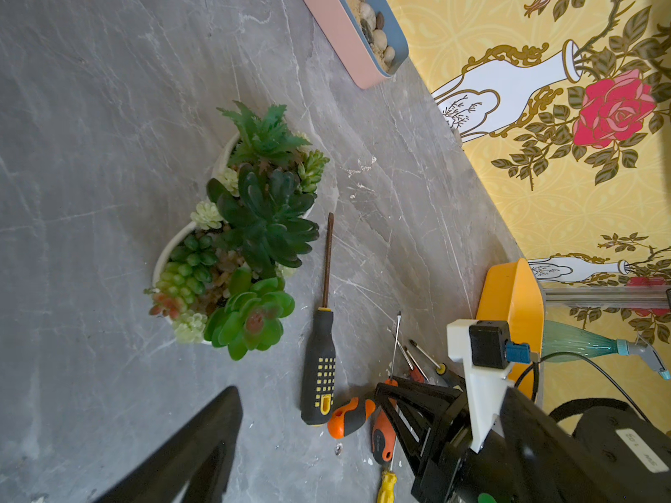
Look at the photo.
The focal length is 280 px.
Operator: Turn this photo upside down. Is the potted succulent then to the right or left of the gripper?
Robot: Right
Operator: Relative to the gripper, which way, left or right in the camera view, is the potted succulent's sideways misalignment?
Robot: Left
